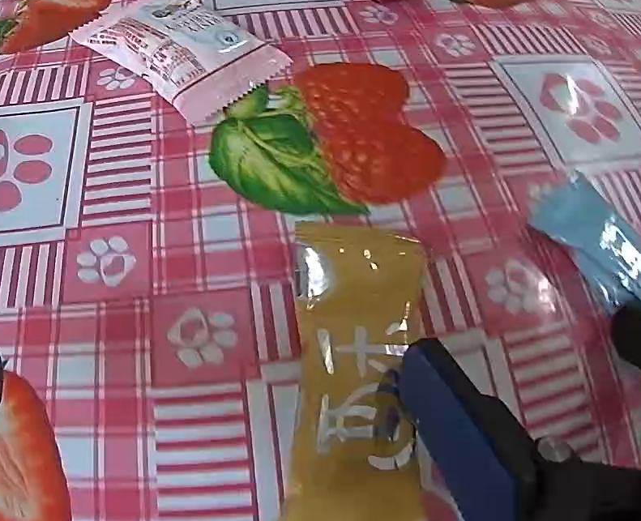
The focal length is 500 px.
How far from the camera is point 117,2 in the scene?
22.0 centimetres

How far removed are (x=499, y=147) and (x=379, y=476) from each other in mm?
128

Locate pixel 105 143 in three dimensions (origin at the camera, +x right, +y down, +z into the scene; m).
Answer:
(-0.079, -0.043, 0.169)

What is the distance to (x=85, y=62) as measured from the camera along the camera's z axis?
19.4cm

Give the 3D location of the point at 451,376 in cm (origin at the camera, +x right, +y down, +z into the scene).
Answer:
(2.8, 2.4, 9.9)

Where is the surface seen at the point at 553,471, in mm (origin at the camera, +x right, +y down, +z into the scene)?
(40, 35, 70)

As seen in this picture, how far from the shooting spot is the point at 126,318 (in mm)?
137

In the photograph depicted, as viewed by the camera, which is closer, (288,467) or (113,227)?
(288,467)

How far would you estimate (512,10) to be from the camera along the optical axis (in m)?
0.237

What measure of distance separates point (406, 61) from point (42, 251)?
0.166 metres

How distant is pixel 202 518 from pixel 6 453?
0.189 ft

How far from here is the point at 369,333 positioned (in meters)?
0.123

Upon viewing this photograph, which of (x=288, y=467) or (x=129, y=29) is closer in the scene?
(x=288, y=467)

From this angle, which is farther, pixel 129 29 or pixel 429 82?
pixel 429 82

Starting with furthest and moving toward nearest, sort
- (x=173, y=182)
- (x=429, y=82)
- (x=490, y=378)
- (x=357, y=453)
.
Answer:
(x=429, y=82) → (x=173, y=182) → (x=490, y=378) → (x=357, y=453)

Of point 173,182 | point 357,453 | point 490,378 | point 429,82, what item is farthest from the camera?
point 429,82

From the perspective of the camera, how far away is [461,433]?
0.090 m

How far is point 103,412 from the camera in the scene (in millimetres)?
122

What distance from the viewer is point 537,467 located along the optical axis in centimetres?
7.2

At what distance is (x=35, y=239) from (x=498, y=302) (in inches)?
5.98

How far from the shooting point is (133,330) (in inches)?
5.33

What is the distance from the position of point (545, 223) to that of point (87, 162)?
0.165m
